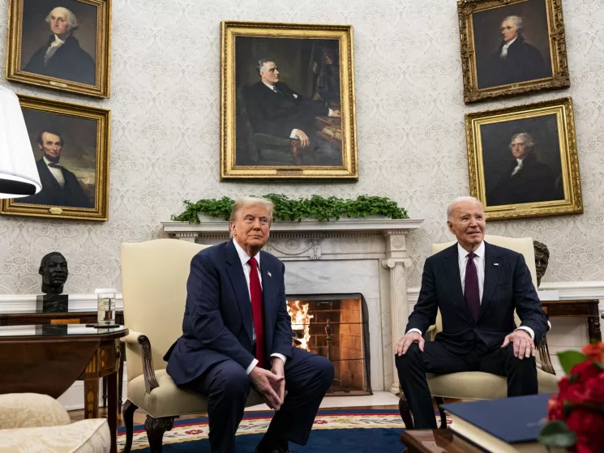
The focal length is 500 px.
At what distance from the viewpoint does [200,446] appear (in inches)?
123

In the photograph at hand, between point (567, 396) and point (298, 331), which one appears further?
point (298, 331)

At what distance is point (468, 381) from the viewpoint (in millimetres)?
2619

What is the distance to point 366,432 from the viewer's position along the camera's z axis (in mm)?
3466

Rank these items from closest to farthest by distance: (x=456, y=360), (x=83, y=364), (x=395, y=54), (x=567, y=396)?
(x=567, y=396)
(x=83, y=364)
(x=456, y=360)
(x=395, y=54)

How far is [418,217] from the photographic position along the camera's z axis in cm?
541

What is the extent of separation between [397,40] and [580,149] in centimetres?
220

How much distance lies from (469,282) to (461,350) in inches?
15.7

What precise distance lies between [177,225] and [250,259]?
217 cm

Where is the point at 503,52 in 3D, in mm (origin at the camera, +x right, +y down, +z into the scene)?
(2130, -1855, 5444)

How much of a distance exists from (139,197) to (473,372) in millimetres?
3573

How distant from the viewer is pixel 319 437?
11.0ft

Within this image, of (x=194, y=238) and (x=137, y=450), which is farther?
(x=194, y=238)

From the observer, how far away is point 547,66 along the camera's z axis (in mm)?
5294

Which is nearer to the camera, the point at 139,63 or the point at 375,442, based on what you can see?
the point at 375,442

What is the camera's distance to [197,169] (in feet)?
16.9

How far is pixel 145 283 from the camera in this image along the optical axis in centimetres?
289

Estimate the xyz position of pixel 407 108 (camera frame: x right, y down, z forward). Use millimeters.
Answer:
(1150, -1300, 5545)

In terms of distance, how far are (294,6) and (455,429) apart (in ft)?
17.2

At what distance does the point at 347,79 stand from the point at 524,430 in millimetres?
4898

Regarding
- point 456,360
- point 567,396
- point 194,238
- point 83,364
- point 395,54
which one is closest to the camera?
point 567,396

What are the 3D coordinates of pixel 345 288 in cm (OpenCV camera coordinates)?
(44, 63, 512)

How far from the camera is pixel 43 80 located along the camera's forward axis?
15.2 ft
